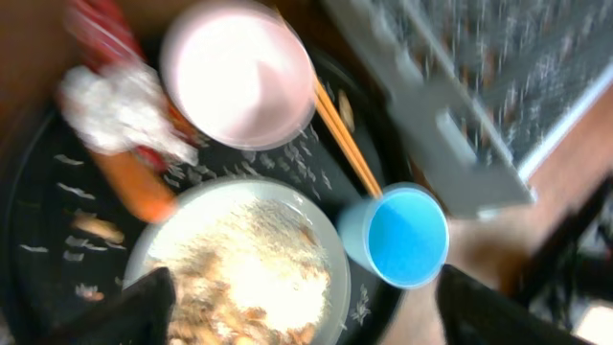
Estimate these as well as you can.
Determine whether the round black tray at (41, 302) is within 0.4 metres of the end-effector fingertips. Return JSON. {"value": true}
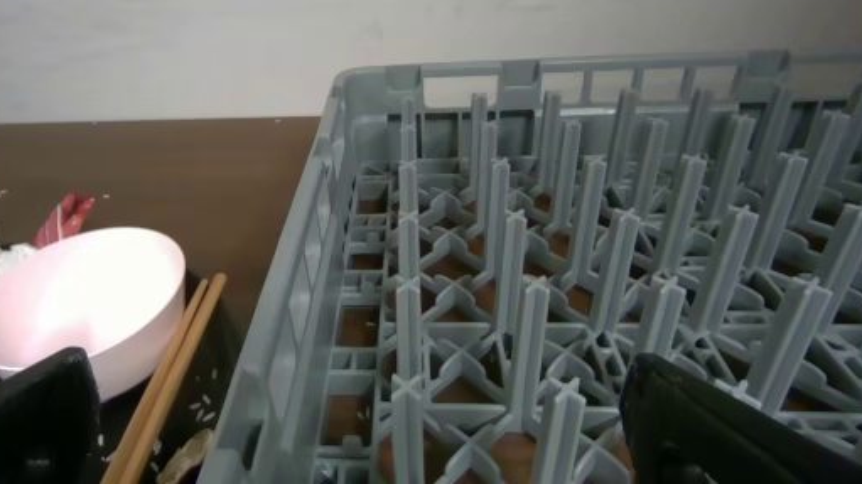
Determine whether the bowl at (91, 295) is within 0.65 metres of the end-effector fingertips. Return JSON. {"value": true}
